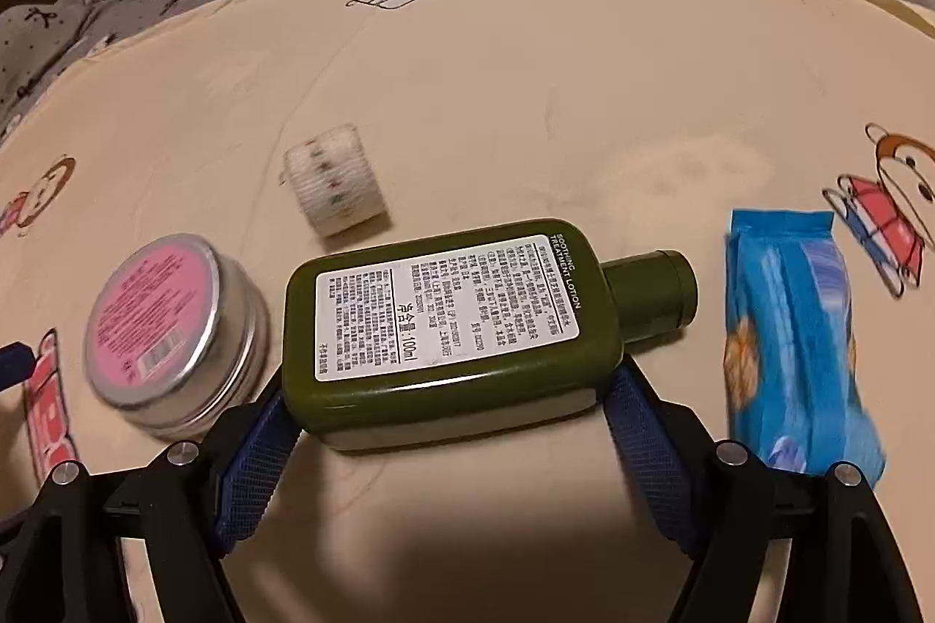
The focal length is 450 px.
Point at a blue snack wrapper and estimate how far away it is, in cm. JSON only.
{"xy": [798, 412], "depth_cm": 7.9}
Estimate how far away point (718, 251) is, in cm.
13.1
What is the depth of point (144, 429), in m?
0.11
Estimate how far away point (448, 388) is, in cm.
9.3
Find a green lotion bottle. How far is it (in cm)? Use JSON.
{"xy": [500, 326], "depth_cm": 9.9}
